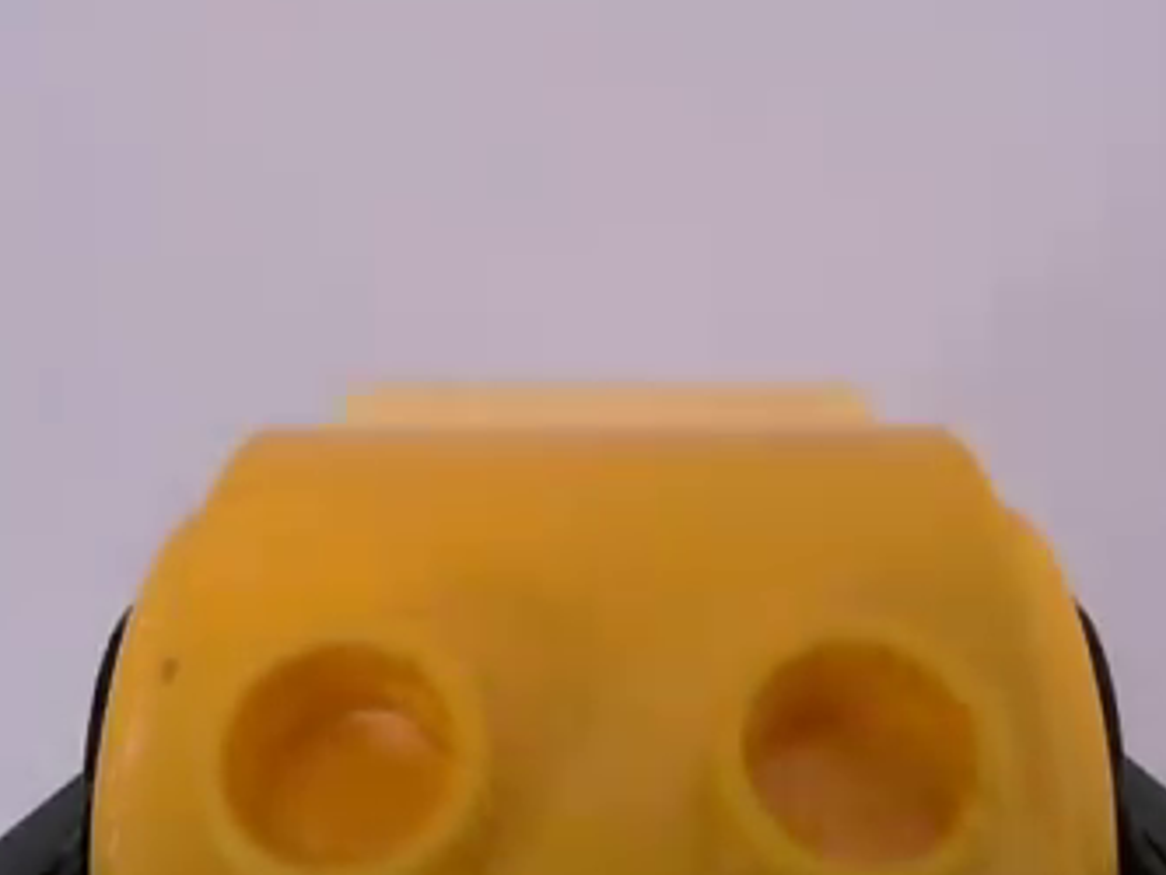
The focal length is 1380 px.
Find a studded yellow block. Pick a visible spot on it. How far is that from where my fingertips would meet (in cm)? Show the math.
Where the fingertips would meet: pixel (613, 831), depth: about 9.5 cm
Studded yellow block: pixel (604, 775), depth: about 6.6 cm
Ahead = object depth - fingertip depth = 6.6 - 9.5 = -2.9 cm
Right of the fingertips: about -0.1 cm
Down from the fingertips: about -1.3 cm
Straight-line distance = sqrt(ahead^2 + right^2 + down^2) = sqrt((-2.9)^2 + (-0.1)^2 + (-1.3)^2) = 3.2 cm
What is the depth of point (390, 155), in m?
0.271
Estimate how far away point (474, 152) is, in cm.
27.4
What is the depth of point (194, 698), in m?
0.069
